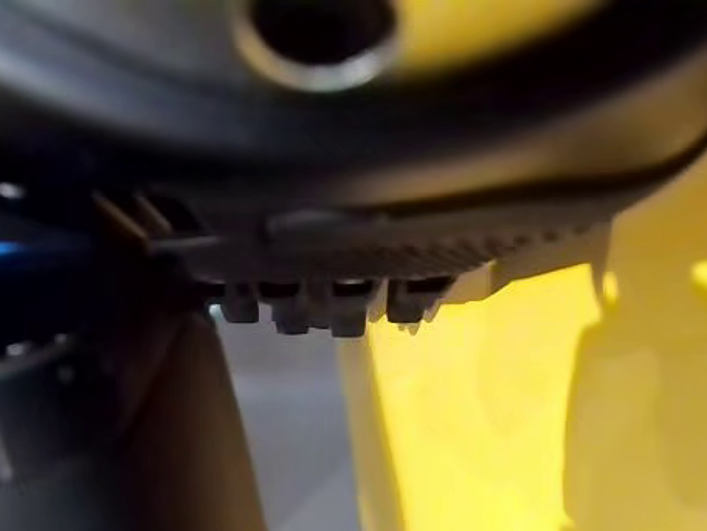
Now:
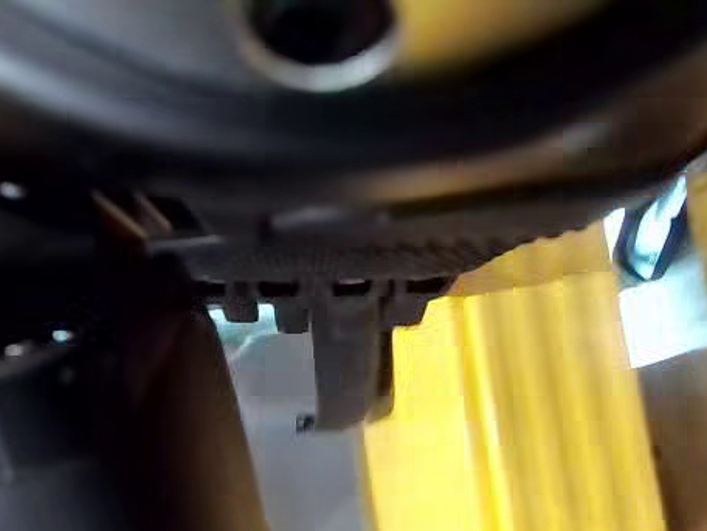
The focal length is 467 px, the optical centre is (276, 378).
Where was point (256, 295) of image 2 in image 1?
on the gripper
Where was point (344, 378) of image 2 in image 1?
moved
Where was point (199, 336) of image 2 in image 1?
on the gripper
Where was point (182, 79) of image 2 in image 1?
moved
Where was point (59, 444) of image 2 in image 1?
on the gripper
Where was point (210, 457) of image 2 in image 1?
on the gripper
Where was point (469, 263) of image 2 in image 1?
on the gripper
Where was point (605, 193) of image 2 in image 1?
on the gripper
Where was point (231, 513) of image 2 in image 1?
on the gripper
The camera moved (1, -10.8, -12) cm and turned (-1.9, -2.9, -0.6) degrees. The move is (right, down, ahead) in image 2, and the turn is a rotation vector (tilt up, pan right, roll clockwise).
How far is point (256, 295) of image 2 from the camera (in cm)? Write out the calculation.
Same point in image 1: it moves with the camera, so can't triangulate
Depth ≈ 8.0 cm
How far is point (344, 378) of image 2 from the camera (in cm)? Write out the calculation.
Same point in image 1: it moved, so can't triangulate
Depth ≈ 10.3 cm
